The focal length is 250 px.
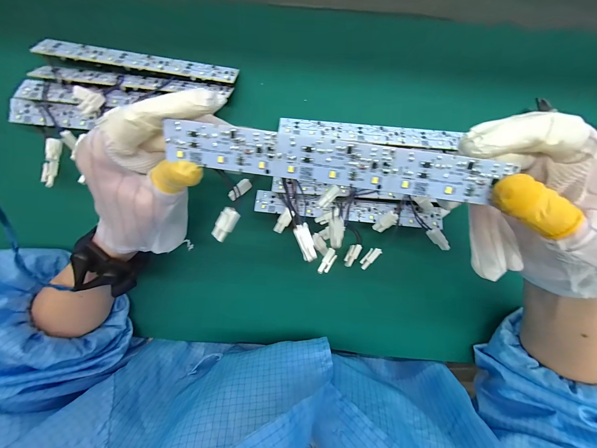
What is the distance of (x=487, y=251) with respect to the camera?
16.6 centimetres

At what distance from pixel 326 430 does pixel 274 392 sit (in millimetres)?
49

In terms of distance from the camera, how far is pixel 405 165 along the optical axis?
0.453 ft

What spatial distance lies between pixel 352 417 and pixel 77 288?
242 mm

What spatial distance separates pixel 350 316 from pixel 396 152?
266 mm

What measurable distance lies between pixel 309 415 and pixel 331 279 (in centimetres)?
18.5

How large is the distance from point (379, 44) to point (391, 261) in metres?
0.28

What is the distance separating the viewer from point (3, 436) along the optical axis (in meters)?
0.17

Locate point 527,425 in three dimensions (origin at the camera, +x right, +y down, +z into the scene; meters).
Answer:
(0.213, 0.187, 0.236)

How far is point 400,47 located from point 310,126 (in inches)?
7.08

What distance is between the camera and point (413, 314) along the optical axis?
327 mm

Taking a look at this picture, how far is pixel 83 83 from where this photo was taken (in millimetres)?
243

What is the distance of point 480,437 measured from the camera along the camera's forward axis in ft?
0.70

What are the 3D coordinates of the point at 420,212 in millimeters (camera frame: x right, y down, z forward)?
(126, -11, 265)

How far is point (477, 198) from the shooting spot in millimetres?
141

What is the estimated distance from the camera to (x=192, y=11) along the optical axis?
14.49 inches

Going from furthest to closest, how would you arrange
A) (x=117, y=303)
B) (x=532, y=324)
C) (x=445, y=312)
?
(x=445, y=312) → (x=117, y=303) → (x=532, y=324)

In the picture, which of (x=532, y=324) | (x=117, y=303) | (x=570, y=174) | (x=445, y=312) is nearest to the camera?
(x=570, y=174)

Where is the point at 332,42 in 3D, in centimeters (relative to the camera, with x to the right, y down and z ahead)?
(4.4, -23.0, 32.4)

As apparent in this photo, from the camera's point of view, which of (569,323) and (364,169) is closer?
(364,169)

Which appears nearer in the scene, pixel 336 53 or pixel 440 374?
pixel 440 374

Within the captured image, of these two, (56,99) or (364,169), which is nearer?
(364,169)

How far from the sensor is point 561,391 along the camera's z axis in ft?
0.73
